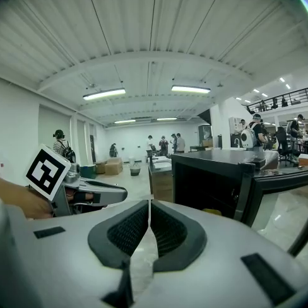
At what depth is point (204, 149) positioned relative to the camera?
4238 mm

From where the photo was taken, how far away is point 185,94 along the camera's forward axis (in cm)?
319.8

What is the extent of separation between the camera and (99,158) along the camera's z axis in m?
4.697

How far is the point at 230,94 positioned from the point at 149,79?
9.363 feet

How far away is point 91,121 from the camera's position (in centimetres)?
420.7

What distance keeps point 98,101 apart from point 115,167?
2651mm

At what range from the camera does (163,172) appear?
4.207 feet

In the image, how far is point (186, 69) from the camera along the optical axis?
6.049 feet

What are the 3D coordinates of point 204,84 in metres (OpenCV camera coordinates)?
(1.621, -2.212, 2.458)

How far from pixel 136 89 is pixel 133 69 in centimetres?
90.1

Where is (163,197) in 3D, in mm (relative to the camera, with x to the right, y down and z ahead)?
(145, 635, 1310)

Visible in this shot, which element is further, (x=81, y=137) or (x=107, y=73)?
(x=81, y=137)

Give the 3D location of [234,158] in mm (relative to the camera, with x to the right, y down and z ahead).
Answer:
(258, 13, 257)

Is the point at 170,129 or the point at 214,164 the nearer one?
the point at 214,164

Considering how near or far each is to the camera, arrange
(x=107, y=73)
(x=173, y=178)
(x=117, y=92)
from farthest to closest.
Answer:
1. (x=117, y=92)
2. (x=107, y=73)
3. (x=173, y=178)

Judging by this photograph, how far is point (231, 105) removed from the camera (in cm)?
372.0

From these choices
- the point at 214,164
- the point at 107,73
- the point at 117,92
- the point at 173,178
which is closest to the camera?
the point at 214,164

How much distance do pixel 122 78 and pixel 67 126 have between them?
2734 millimetres

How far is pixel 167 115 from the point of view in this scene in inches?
183.22

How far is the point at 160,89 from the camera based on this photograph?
9.190ft

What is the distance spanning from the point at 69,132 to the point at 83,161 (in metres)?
1.445

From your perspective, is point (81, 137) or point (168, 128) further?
point (168, 128)

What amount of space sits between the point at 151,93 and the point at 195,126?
3.114 metres
